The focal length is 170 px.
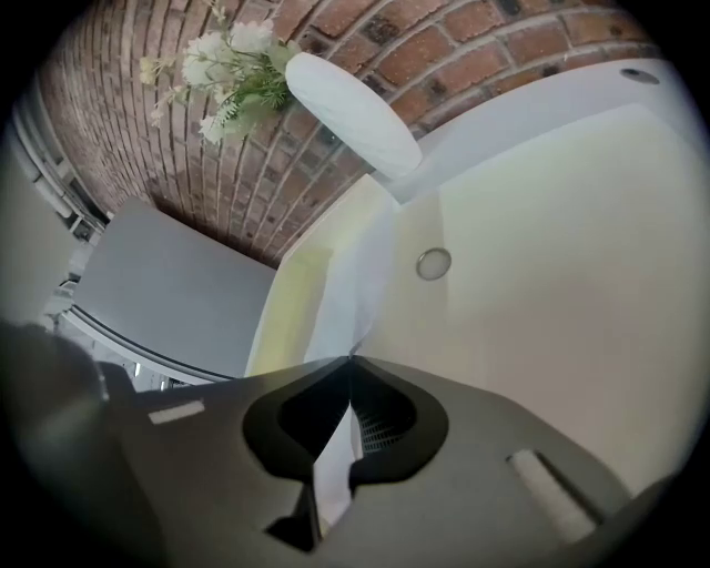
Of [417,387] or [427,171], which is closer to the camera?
[417,387]

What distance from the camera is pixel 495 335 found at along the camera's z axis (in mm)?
75

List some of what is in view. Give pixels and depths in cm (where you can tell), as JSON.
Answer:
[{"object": "case", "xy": [554, 243]}, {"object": "paper", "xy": [358, 291]}, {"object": "round stud", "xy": [433, 264], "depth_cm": 12.4}]

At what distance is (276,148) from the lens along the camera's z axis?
0.285 meters

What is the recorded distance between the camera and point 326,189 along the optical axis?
375 millimetres

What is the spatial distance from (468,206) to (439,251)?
47 millimetres

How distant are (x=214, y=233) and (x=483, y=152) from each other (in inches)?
38.71

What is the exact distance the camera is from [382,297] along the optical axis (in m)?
0.152

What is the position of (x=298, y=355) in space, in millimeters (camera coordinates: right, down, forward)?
(-80, 111, 222)

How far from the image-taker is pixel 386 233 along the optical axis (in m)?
0.180

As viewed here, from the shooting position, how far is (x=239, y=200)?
0.445 m

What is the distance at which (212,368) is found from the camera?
0.469m

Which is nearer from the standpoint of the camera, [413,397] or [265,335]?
[413,397]

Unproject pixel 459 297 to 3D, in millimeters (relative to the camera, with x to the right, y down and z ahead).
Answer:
(70, 12, 99)

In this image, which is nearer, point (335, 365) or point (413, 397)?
point (413, 397)

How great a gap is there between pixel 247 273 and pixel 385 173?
0.679 meters

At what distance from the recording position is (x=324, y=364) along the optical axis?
96 millimetres

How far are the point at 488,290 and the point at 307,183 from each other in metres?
0.419
